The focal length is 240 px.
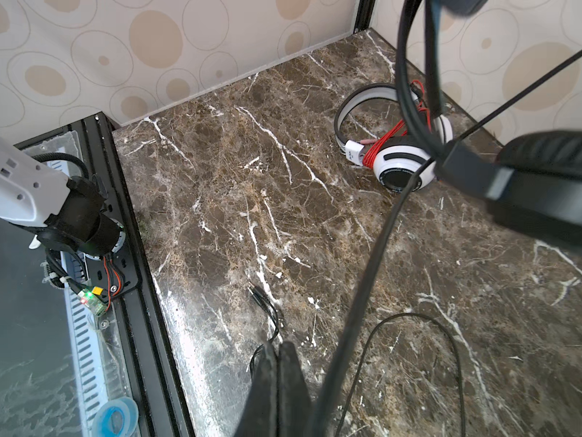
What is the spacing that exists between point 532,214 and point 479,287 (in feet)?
1.093

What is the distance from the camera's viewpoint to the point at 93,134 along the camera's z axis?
1.672 ft

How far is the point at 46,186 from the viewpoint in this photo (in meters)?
0.275

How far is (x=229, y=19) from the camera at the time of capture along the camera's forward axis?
53.6 cm

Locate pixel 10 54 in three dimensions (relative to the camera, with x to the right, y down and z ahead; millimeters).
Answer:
(-486, -267, 395)

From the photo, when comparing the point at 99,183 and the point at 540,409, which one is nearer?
the point at 540,409

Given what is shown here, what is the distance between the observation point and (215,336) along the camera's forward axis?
36.6 cm

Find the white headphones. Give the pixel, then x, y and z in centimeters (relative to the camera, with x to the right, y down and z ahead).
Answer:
(365,97), at (15.5, -24.0, 52.4)

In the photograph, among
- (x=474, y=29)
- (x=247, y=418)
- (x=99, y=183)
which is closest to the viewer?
(x=247, y=418)

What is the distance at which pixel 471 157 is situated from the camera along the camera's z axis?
153mm

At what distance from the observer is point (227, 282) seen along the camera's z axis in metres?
0.397

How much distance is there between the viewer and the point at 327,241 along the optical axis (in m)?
0.429

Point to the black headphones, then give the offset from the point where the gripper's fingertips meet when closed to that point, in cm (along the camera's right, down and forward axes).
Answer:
(553, 181), offset (13.6, -6.7, 3.4)

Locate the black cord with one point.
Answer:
(365, 288)

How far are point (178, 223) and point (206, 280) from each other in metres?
0.115

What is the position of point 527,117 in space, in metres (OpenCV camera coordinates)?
(0.456, -0.184, 0.496)

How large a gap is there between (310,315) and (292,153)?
11.59 inches

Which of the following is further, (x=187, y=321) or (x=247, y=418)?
(x=187, y=321)

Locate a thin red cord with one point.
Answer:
[371,155]

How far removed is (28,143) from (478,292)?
0.909 metres

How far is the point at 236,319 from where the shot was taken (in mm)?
376
